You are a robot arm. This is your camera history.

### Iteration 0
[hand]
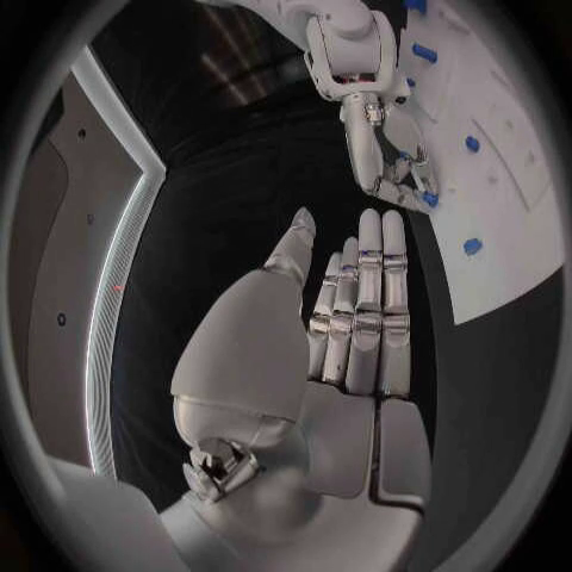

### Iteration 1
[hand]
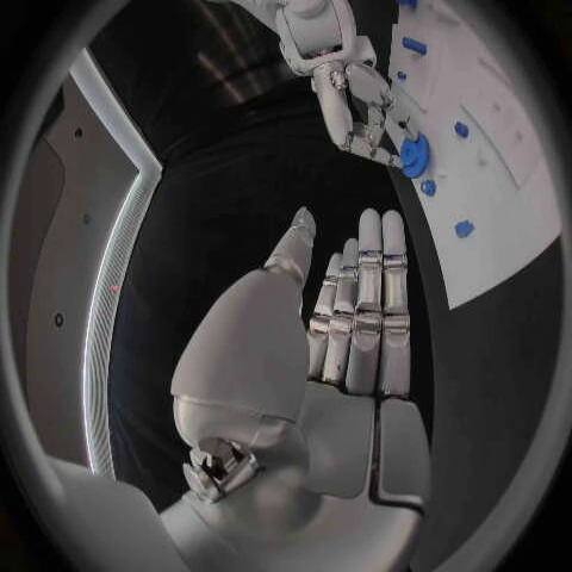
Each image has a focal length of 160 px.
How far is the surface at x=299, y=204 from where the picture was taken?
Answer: 768 millimetres
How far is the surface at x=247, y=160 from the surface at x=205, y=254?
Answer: 615 millimetres
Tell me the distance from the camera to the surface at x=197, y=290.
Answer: 714 millimetres
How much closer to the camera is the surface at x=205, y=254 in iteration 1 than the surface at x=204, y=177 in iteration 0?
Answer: 264 millimetres
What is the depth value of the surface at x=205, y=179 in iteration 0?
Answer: 1018 millimetres
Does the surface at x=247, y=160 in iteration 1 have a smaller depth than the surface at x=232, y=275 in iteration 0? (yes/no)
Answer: no
